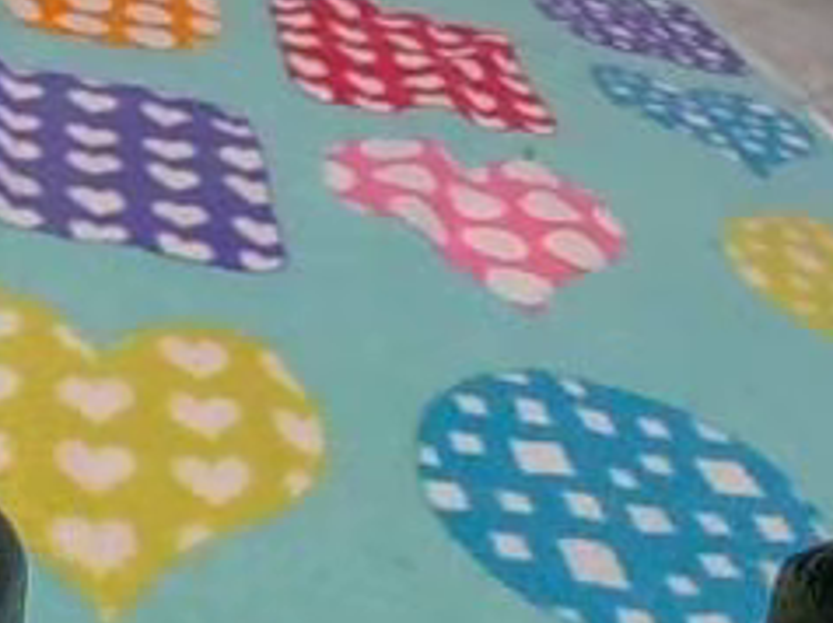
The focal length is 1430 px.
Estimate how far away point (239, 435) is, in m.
0.39
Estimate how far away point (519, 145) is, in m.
0.63
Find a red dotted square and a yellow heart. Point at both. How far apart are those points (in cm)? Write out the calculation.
Red dotted square: pixel (362, 57), depth ≈ 66.6 cm
Yellow heart: pixel (169, 442), depth ≈ 37.6 cm
Gap in the image plane ≈ 20.0 cm
Depth gap = 66.6 - 37.6 = 29.0 cm
Distance = √(gap in the image plane² + depth gap²) = √(20.0² + 29.0²) = 35.2 cm
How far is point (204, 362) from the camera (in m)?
0.41
